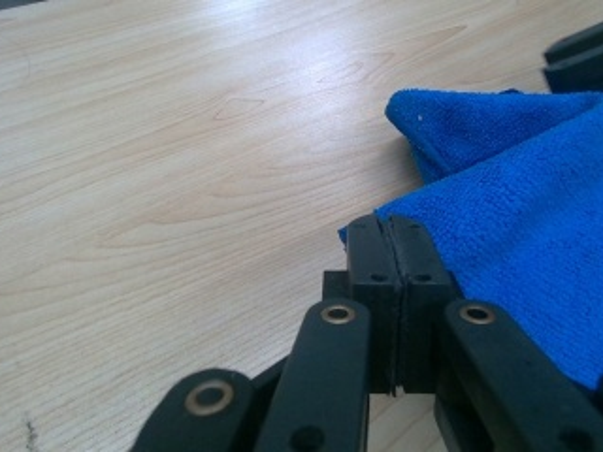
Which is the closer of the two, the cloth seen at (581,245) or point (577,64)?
cloth seen at (581,245)
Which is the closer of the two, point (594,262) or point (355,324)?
point (355,324)
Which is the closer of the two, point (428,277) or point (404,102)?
point (428,277)
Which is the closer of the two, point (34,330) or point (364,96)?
point (34,330)
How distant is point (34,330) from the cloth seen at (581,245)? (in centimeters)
20.9
